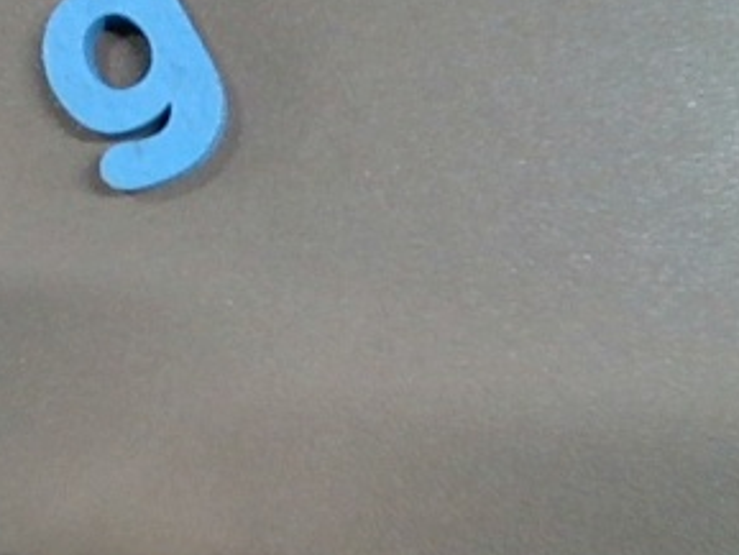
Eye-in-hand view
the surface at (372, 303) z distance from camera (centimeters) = 16
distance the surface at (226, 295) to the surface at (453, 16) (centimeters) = 6
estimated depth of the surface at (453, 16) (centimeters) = 16
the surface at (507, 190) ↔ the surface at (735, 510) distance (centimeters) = 6
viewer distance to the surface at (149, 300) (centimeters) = 16
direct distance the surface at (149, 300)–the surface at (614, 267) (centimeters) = 7
